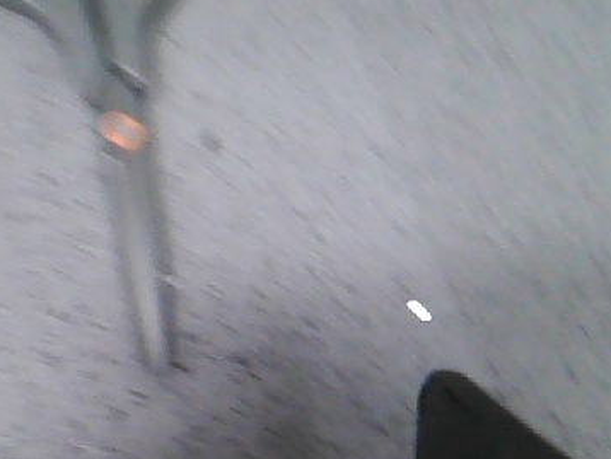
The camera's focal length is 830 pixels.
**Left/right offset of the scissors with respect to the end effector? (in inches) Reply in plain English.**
The horizontal offset in the image from the tool tip to the scissors is 1.2 inches to the left.

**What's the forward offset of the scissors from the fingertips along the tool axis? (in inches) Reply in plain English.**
The gripper's remaining advance to be level with the scissors is 7.8 inches.

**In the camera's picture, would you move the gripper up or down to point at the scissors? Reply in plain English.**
Aiming the end effector at the scissors requires, in the camera image, a move up.

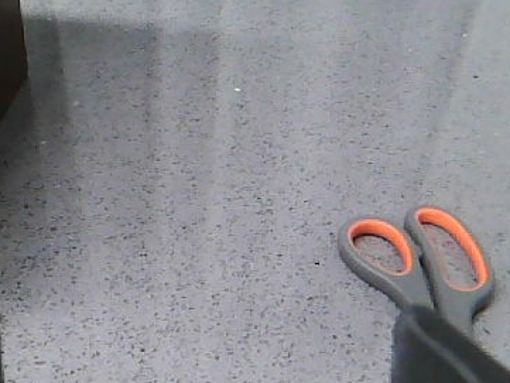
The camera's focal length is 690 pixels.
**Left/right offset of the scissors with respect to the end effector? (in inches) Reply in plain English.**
The horizontal offset in the image from the tool tip to the scissors is 4.5 inches to the right.

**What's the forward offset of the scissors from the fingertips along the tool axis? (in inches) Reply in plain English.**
The gripper's remaining advance to be level with the scissors is 8.3 inches.

